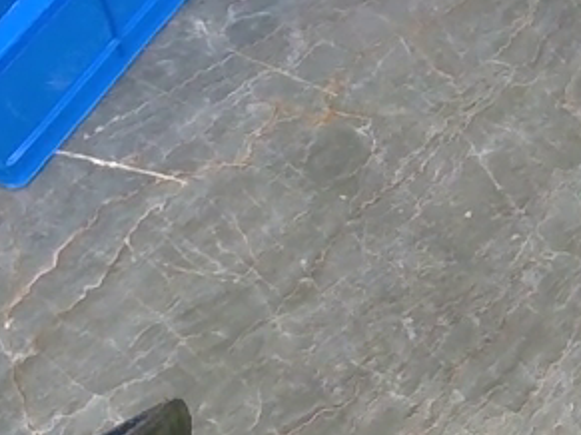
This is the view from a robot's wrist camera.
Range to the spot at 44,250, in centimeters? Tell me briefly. The spot at 44,250 sits 38.2 centimeters from the camera.
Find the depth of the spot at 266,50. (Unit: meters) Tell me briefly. The depth of the spot at 266,50 is 0.426 meters.
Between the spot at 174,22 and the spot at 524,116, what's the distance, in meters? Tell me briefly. Between the spot at 174,22 and the spot at 524,116, the distance is 0.187 meters.
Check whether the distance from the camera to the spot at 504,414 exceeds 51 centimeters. no
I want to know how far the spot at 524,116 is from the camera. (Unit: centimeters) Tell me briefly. The distance from the camera to the spot at 524,116 is 41.1 centimeters.
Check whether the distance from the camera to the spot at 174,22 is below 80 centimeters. yes
